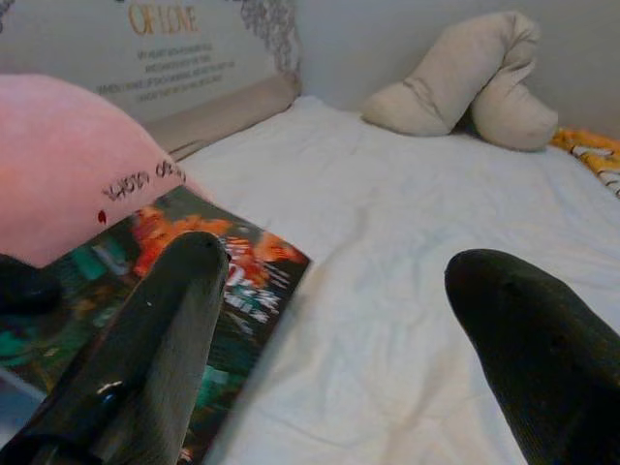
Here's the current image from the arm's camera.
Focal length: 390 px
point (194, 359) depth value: 8 centimeters.
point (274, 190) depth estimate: 59 centimeters.
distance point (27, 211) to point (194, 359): 26 centimeters.
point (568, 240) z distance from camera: 56 centimeters.
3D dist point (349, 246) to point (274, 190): 17 centimeters.
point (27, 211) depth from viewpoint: 27 centimeters.
